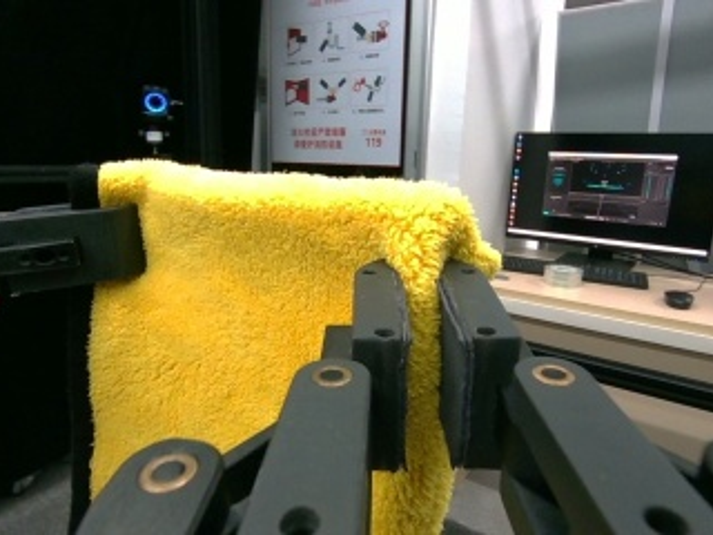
Operator: Please compute the straight-line distance between the towel at (261, 293) and the spot at (391, 422). (Unit: metres)
Robot: 0.09
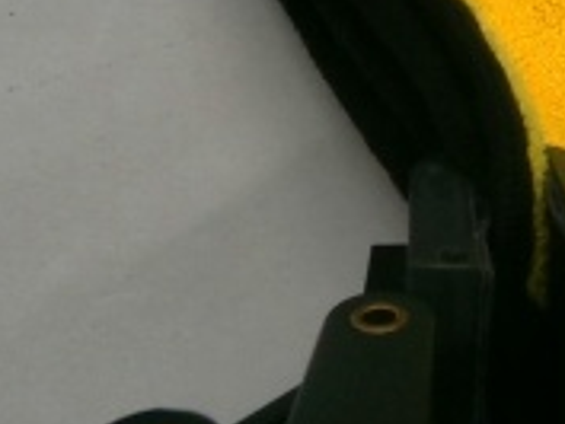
Operator: Please compute the straight-line distance between the black hem at (394, 58) and the spot at (336, 215). (Unit: metres)
Robot: 0.03
